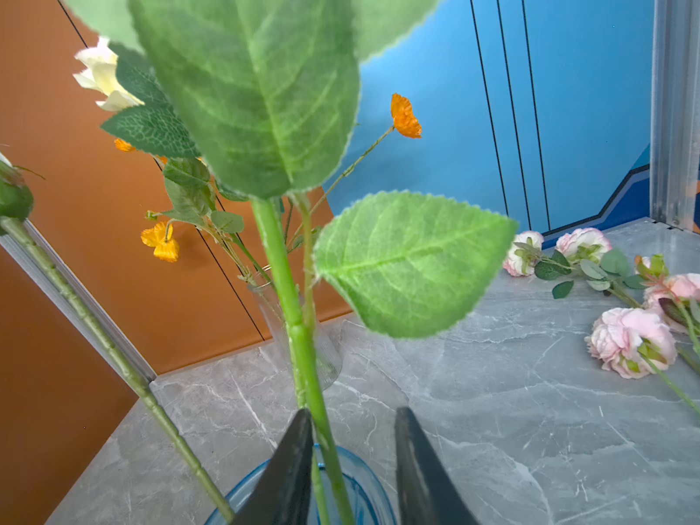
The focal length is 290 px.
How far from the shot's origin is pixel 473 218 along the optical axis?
78mm

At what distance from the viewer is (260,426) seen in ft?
1.586

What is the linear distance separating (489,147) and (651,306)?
318 mm

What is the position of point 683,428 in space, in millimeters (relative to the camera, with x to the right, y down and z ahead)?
(312, 145, 277)

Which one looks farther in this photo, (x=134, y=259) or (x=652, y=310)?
(x=134, y=259)

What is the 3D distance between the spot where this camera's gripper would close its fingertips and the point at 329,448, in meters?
0.020

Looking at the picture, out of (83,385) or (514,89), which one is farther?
(83,385)

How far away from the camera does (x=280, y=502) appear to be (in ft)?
0.209

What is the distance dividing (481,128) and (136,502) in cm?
78.9

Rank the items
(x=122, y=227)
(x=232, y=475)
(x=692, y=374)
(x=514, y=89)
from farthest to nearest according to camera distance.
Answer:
(x=122, y=227) > (x=514, y=89) > (x=232, y=475) > (x=692, y=374)

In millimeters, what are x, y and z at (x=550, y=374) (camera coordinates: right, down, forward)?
(249, 130, 366)

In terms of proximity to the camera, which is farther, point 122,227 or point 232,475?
point 122,227

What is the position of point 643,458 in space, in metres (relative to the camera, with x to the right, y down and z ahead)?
(0.269, 0.167, 0.272)

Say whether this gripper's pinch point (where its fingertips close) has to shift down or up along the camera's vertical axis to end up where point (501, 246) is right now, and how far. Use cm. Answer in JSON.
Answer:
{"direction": "up", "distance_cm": 5.2}

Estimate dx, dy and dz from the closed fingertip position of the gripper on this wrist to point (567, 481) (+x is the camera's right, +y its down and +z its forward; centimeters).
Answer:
(20.4, 14.4, 18.4)

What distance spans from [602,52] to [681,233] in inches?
11.96

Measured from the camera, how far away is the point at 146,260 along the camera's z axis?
65.0 centimetres

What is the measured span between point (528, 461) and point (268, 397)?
39.9 cm

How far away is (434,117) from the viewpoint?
508mm

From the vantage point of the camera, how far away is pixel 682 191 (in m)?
0.503

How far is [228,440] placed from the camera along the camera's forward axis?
0.487 metres

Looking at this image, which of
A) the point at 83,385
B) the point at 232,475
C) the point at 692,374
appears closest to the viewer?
the point at 692,374

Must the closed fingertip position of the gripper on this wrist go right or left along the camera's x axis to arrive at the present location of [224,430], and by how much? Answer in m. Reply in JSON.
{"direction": "left", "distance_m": 0.211}

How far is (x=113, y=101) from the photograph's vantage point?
194 mm

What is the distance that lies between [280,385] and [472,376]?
1.085ft

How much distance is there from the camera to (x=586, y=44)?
17.82 inches

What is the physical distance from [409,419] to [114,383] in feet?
2.933
